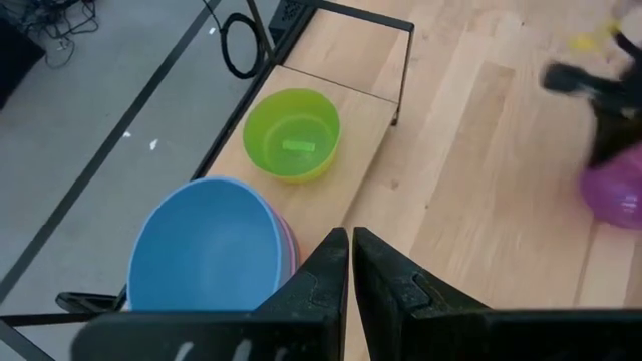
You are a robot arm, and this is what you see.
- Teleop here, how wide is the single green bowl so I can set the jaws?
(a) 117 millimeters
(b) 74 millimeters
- a
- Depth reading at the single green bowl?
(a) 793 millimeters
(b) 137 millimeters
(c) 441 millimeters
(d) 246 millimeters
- c
